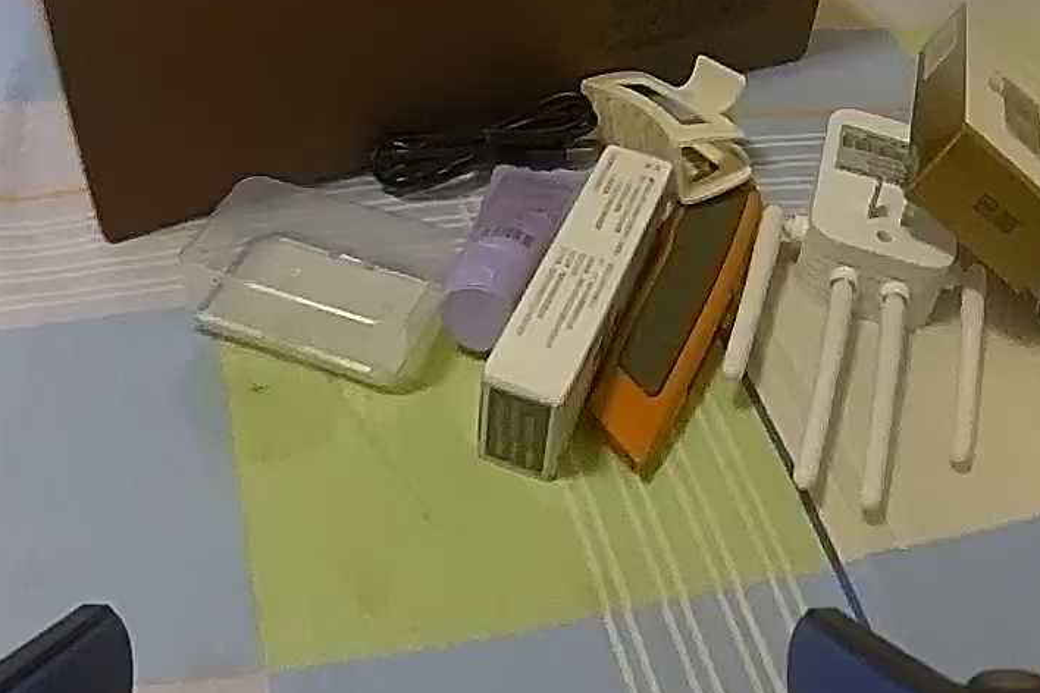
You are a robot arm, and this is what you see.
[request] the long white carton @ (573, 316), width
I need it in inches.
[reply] 1.2 in
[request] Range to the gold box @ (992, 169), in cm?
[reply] 33.8 cm
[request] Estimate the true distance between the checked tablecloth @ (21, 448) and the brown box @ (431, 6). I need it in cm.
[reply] 21.7 cm
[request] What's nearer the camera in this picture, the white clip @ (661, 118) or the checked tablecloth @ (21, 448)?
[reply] The checked tablecloth
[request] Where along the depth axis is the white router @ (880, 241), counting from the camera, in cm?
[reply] 37.4 cm
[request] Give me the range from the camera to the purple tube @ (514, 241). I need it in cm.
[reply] 38.1 cm
